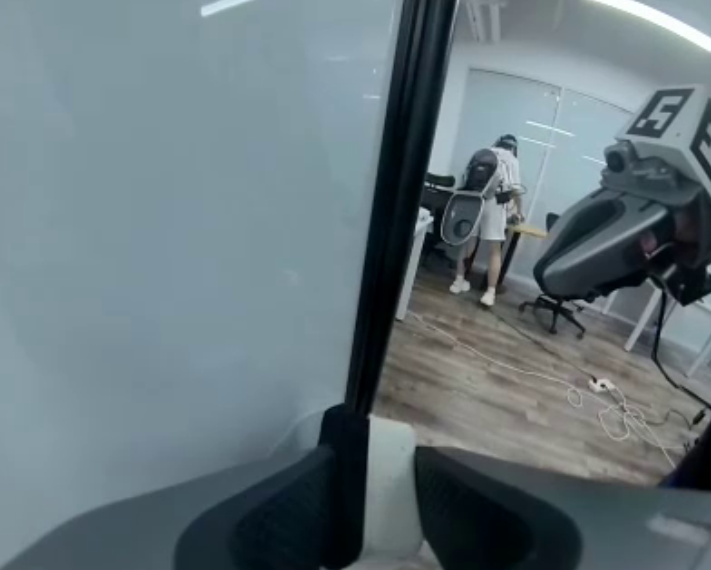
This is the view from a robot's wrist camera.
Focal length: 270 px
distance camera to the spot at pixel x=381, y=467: 9.3 centimeters.
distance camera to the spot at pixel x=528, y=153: 270.6 centimeters.
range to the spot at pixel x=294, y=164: 7.3 centimeters.
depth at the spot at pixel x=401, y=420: 121.0 centimeters.
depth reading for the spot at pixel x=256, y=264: 7.1 centimeters.
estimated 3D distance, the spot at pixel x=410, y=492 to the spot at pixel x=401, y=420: 127.2 centimeters.
